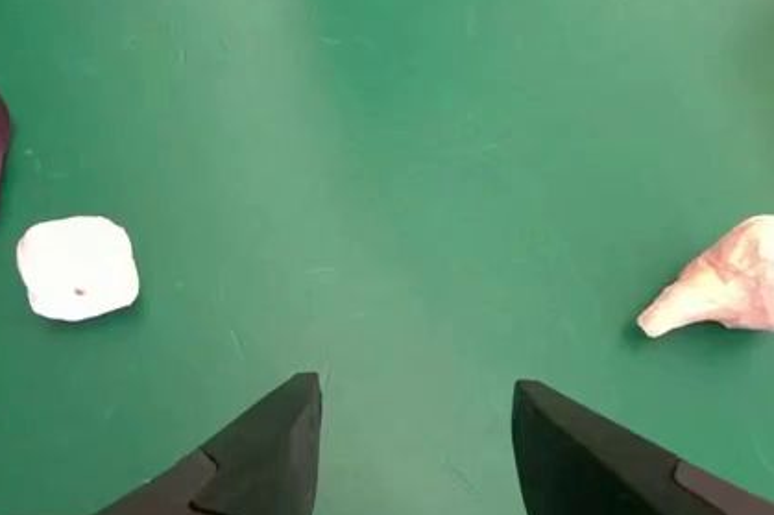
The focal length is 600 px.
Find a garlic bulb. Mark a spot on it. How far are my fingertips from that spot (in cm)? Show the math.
Where the fingertips would meet: pixel (423, 396), depth ≈ 10.9 cm
Garlic bulb: pixel (743, 277), depth ≈ 20.1 cm
Forward = object depth − fingertip depth = 20.1 − 10.9 = 9.2 cm
Right of the fingertips ≈ 11.8 cm
Down from the fingertips ≈ -2.4 cm
Total distance = √(forward² + right² + down²) = √(9.2² + 11.8² + (-2.4)²) = 15.2 cm
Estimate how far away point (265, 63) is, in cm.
25.8
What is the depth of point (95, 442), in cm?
18.3
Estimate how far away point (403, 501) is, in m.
0.184
